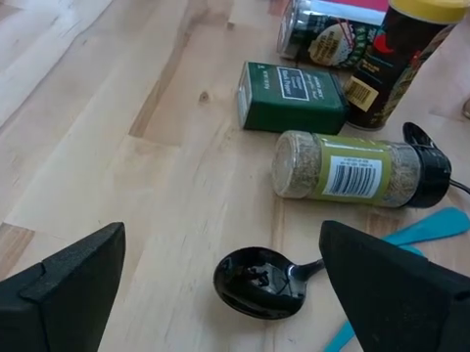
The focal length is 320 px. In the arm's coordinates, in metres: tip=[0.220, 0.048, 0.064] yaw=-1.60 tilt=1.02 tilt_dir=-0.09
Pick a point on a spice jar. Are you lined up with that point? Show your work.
Spice jar: at (330, 167)
Spot straight below the gripper: (200, 306)
Error right in the picture ≈ 0.077 m
Error up in the picture ≈ 0.073 m
Picture right, in the arm's axes = (cos(yaw), sin(yaw)) = (cos(-1.60), sin(-1.60)) = (-0.029, -1.000)
Picture up, in the arm's axes = (-sin(yaw), cos(yaw)) = (1.000, -0.029)
Move = error right * picture right + error up * picture up = 0.077 * (-0.029, -1.000) + 0.073 * (1.000, -0.029) = (0.071, -0.079) m
New position = tip + move = (0.220, 0.048) + (0.071, -0.079) = (0.291, -0.031) m
Length of the move = sqrt(0.071^2 + (-0.079)^2) = 0.106 m
Lined up (within 0.02 m)? 0.106 >= 0.02, so no
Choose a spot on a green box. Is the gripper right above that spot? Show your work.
Green box: at (291, 98)
Spot straight below the gripper: (200, 306)
Error right in the picture ≈ 0.070 m
Error up in the picture ≈ 0.149 m
Picture right, in the arm's axes = (cos(yaw), sin(yaw)) = (cos(-1.60), sin(-1.60)) = (-0.029, -1.000)
Picture up, in the arm's axes = (-sin(yaw), cos(yaw)) = (1.000, -0.029)
Move = error right * picture right + error up * picture up = 0.070 * (-0.029, -1.000) + 0.149 * (1.000, -0.029) = (0.147, -0.074) m
New position = tip + move = (0.220, 0.048) + (0.147, -0.074) = (0.367, -0.026) m
Length of the move = sqrt(0.147^2 + (-0.074)^2) = 0.165 m
Lined up (within 0.02 m)? 0.165 >= 0.02, so no
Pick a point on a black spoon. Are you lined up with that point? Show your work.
Black spoon: at (260, 282)
Spot straight below the gripper: (200, 306)
Error right in the picture ≈ 0.028 m
Error up in the picture ≈ 0.006 m
Picture right, in the arm's axes = (cos(yaw), sin(yaw)) = (cos(-1.60), sin(-1.60)) = (-0.029, -1.000)
Picture up, in the arm's axes = (-sin(yaw), cos(yaw)) = (1.000, -0.029)
Move = error right * picture right + error up * picture up = 0.028 * (-0.029, -1.000) + 0.006 * (1.000, -0.029) = (0.005, -0.028) m
New position = tip + move = (0.220, 0.048) + (0.005, -0.028) = (0.225, 0.020) m
Length of the move = sqrt(0.005^2 + (-0.028)^2) = 0.028 m
Lined up (within 0.02 m)? 0.028 >= 0.02, so no
